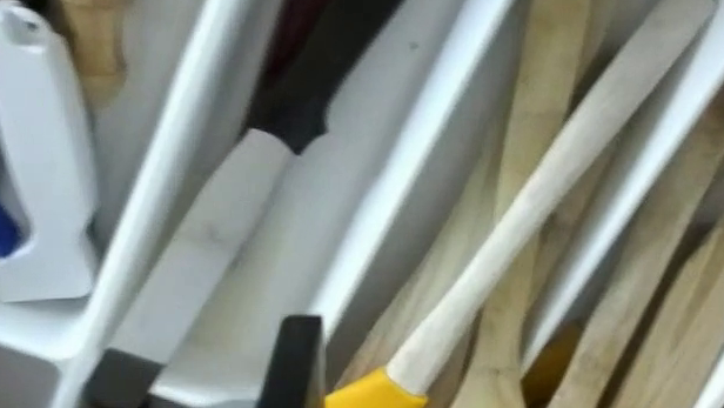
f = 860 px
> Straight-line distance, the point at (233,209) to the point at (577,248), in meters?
~0.15 m
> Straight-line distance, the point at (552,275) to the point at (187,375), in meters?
~0.19 m
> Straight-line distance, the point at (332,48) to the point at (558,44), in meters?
~0.09 m
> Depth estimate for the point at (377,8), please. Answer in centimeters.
~36 cm
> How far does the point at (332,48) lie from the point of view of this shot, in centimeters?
~36 cm
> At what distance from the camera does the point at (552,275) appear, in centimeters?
~39 cm
